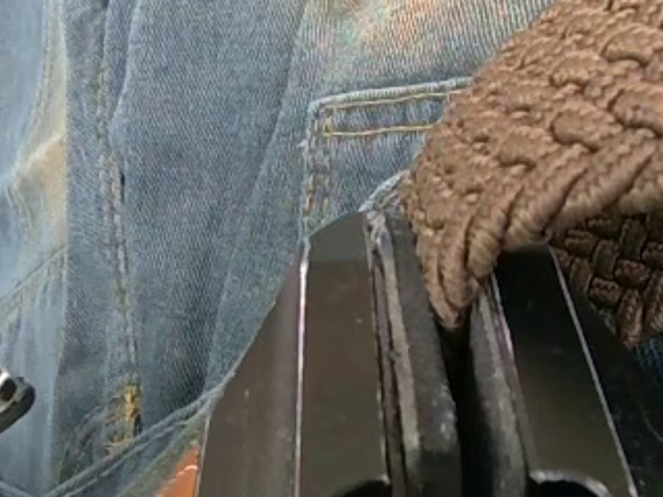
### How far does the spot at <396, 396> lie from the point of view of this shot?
Estimated at 6.4 cm.

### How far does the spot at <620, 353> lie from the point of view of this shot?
Estimated at 6.7 cm.

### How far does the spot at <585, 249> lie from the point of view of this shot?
Estimated at 8.5 cm.

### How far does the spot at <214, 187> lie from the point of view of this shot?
Estimated at 18.2 cm.

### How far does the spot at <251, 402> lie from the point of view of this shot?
Estimated at 6.6 cm.

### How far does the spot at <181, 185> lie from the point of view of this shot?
Estimated at 18.9 cm.

